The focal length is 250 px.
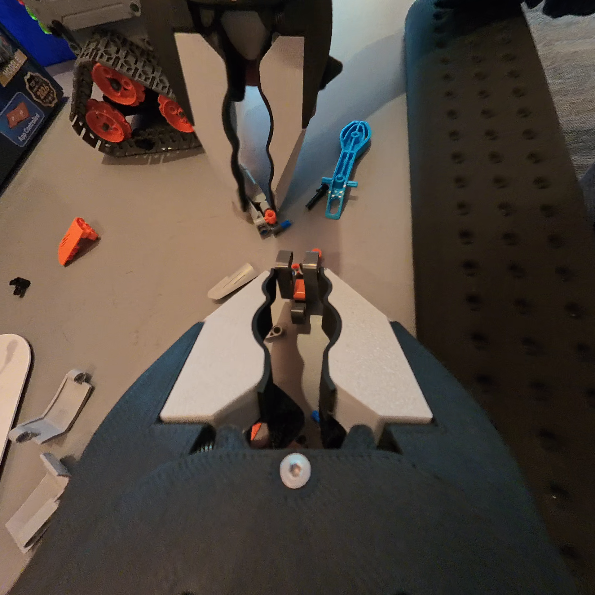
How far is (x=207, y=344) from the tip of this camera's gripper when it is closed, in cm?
8.1

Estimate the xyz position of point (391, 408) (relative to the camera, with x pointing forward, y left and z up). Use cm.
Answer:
(6.4, -2.4, -2.9)

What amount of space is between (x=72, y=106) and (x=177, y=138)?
82 millimetres

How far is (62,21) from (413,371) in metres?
0.331

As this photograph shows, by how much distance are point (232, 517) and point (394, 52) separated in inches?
14.73

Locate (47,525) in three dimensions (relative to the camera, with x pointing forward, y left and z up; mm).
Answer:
(146, 146, -133)

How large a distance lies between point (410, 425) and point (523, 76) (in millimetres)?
282

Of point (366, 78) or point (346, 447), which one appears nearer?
point (346, 447)

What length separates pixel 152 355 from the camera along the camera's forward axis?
0.595 feet

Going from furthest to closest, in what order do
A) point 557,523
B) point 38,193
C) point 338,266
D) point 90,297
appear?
point 38,193 > point 90,297 > point 338,266 > point 557,523

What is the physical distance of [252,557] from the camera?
0.039 meters

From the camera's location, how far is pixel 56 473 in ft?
0.469

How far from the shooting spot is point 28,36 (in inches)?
12.53

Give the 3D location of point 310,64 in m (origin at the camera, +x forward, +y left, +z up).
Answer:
(0.136, -0.007, 0.127)

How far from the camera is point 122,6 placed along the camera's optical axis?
7.04 inches

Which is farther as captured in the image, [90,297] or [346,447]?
[90,297]

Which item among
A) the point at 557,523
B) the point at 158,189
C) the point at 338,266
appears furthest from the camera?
the point at 158,189

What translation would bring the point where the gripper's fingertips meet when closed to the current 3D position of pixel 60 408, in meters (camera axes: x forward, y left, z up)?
(0.024, 0.167, -0.094)

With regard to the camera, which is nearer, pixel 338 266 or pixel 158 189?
pixel 338 266

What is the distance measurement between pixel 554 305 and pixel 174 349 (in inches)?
7.35

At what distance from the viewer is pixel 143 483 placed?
0.048 metres

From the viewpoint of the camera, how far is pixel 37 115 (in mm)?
289

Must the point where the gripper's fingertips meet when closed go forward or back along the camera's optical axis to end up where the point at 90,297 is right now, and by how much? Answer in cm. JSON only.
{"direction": "forward", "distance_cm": 5.5}

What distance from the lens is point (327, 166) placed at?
0.218 metres

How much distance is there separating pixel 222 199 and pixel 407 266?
0.542ft

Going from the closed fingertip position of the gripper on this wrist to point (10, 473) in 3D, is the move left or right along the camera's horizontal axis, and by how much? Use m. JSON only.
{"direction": "left", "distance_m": 0.193}

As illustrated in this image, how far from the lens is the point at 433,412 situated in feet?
0.208
